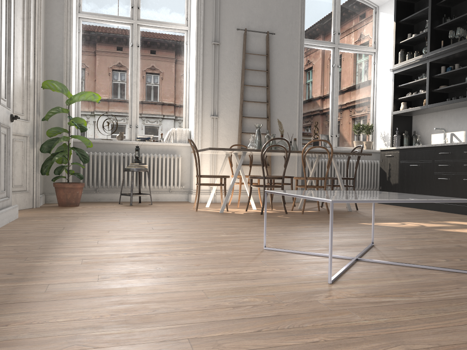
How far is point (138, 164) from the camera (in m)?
5.880
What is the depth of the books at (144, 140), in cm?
644.6
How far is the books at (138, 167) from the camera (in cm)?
588.7
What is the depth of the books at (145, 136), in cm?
645.7
